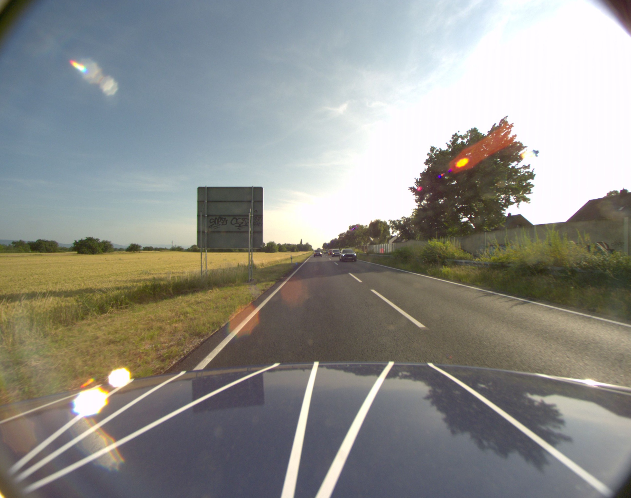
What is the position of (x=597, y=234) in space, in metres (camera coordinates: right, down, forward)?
(20.57, -1.26, 16.25)

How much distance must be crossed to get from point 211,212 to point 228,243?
1823 millimetres

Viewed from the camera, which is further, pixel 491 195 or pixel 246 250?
pixel 491 195

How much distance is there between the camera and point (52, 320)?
20.5ft

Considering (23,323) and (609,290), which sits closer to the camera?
(23,323)

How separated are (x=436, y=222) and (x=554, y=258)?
4104 centimetres

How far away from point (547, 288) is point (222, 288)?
12115 mm

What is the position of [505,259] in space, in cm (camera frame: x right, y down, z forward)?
(839, 35, 982)

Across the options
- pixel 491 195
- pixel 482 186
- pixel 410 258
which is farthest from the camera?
pixel 491 195

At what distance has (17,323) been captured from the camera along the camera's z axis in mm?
5467

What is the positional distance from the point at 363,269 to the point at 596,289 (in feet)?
38.2

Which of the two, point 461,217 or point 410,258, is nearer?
point 410,258

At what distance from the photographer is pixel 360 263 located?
922 inches

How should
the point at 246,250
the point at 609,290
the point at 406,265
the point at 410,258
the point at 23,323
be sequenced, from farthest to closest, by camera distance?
1. the point at 410,258
2. the point at 406,265
3. the point at 246,250
4. the point at 609,290
5. the point at 23,323

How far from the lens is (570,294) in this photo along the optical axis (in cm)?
631

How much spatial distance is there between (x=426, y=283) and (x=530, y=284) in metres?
3.44

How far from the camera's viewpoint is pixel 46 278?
15.0 meters

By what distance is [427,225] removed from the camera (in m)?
45.0

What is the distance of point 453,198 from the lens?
34.6 meters

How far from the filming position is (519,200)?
94.7 feet

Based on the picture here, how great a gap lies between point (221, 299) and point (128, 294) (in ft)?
12.8

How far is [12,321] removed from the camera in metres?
5.28

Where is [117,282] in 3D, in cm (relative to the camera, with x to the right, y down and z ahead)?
(-1083, 171, 1202)
